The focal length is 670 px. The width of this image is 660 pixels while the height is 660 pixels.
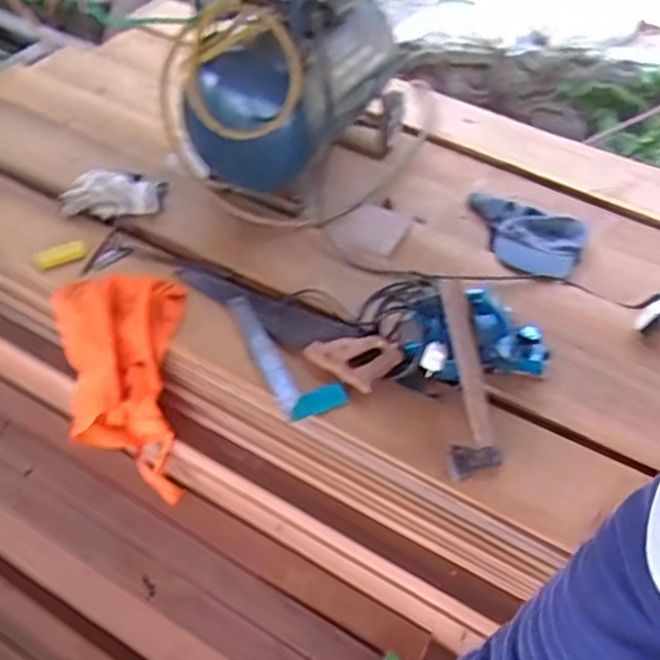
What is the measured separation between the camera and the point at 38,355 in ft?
4.950

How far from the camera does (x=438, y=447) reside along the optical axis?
1.117 metres

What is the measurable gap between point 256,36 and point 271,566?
101.7cm

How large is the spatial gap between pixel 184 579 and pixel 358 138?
47.94 inches

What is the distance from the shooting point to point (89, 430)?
4.292ft

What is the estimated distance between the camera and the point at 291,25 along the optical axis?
4.422 ft

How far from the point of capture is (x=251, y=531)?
1.322 meters

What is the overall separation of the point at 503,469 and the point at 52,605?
86.5 cm

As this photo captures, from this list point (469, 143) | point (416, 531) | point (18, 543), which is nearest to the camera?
point (416, 531)

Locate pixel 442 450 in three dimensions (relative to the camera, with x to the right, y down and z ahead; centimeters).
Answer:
(18.7, 20.0, 111.3)

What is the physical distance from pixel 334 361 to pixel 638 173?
1.008 meters

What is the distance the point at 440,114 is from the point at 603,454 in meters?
1.132

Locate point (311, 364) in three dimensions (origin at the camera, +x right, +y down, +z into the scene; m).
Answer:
(-0.033, 0.064, 1.235)

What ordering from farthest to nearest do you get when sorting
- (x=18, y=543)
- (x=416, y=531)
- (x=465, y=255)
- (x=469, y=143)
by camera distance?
(x=469, y=143)
(x=465, y=255)
(x=18, y=543)
(x=416, y=531)

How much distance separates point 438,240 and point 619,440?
0.602 m

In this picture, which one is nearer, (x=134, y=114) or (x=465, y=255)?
(x=465, y=255)

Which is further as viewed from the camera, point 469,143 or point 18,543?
point 469,143

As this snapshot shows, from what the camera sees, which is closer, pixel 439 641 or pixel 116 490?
pixel 439 641

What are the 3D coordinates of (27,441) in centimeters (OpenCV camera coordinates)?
(-65.1, 24.1, 145.1)

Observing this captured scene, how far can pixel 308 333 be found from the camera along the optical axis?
4.174ft

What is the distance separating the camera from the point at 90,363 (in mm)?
1303

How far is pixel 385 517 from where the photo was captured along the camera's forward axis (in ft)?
3.961

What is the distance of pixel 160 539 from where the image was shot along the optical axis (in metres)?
1.315
